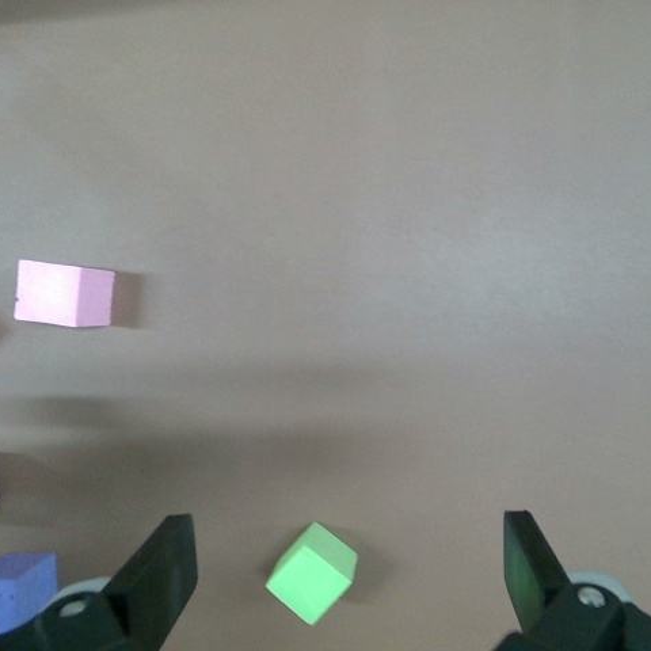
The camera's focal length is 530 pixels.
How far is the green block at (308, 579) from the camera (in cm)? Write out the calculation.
True size ≈ 8.1 cm
Opposite edges: (286, 606), (341, 541)
Size in the image = √((341 − 286)² + (606 − 541)²) = 85 px
Distance from the camera = focal length × true size / size in the image = 530 × 8.1 / 85 = 50.5 cm
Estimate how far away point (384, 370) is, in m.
0.555
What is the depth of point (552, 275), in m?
0.542
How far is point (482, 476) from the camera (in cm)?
55.4
